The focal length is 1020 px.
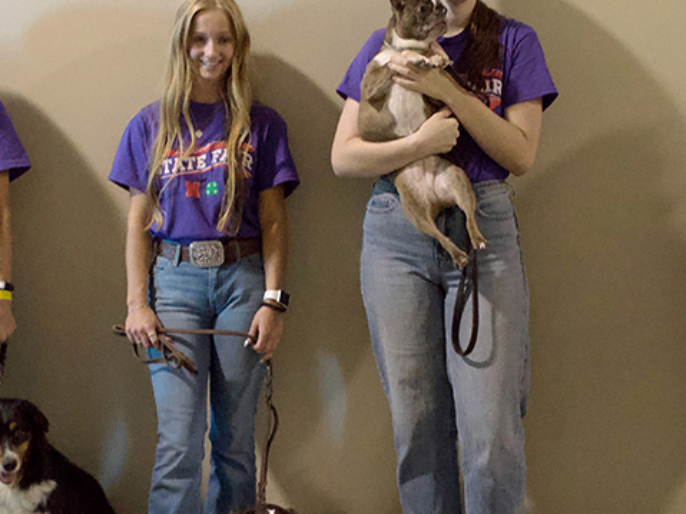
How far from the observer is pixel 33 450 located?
7.88 ft

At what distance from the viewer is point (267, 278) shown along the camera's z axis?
103 inches

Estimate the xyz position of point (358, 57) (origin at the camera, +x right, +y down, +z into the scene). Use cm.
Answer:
(4, -51, 264)

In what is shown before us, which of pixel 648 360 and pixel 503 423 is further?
pixel 648 360

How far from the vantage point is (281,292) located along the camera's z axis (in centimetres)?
259

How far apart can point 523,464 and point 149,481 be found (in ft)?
3.46

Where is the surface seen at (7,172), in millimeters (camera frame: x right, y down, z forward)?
(-890, -225, 2626)

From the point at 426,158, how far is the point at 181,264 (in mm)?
668

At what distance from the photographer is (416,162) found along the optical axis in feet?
8.07

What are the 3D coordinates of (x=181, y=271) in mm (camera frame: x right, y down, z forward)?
(-415, 37, 2565)

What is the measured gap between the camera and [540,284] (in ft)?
9.56

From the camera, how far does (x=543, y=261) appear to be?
9.55 feet

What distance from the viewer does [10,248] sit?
2643 mm

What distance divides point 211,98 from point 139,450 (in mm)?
1028

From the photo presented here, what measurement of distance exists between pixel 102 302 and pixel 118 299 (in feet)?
0.15

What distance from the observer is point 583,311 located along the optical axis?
9.60 feet

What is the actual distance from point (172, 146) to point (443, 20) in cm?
73

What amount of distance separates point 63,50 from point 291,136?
68 centimetres

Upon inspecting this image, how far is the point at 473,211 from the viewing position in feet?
8.06
